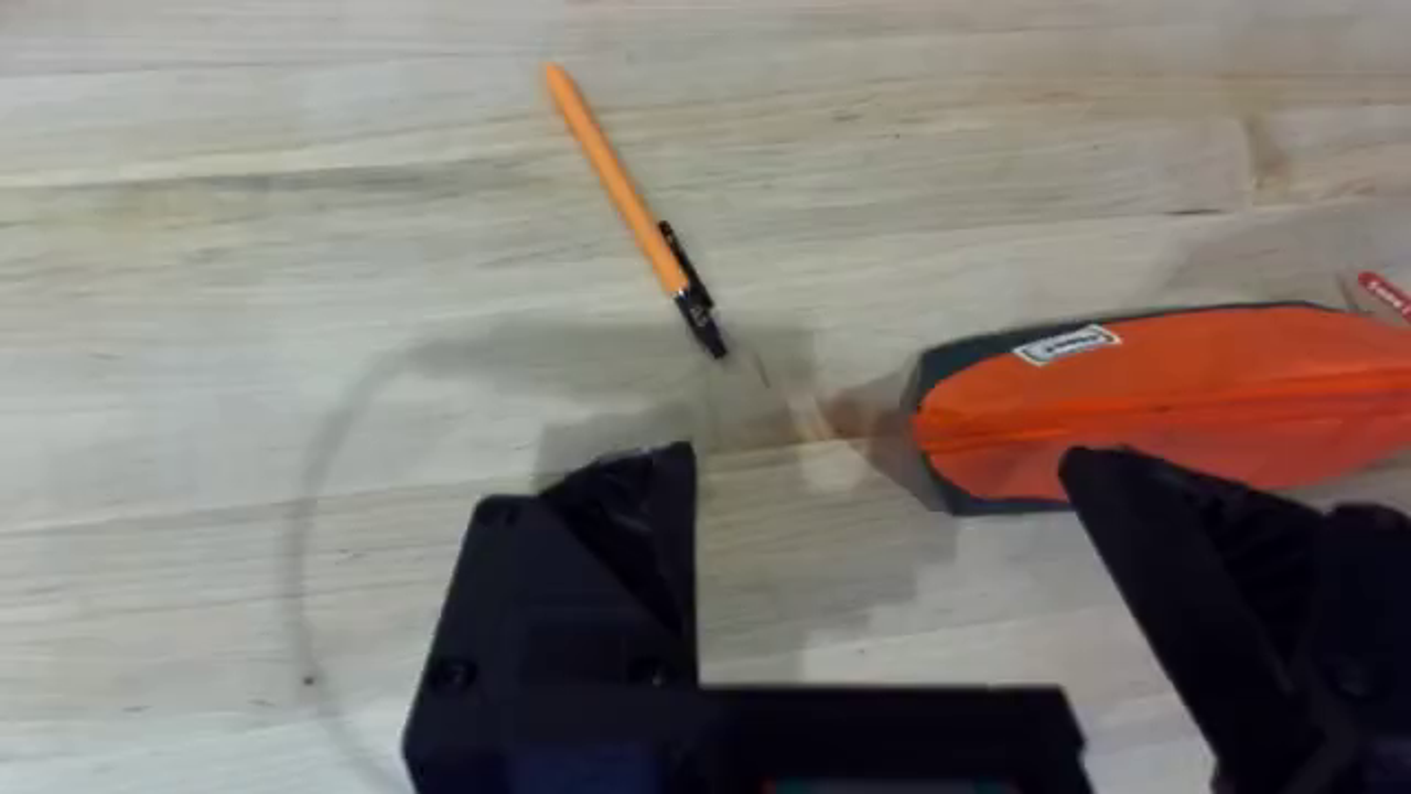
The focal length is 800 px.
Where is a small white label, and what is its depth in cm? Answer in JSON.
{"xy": [1090, 338], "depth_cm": 33.1}
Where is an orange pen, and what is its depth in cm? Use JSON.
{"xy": [658, 243], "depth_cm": 34.6}
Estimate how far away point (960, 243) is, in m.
0.37
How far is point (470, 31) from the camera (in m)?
0.35
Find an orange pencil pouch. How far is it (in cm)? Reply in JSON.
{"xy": [1257, 393], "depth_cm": 27.9}
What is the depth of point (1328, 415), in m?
0.29
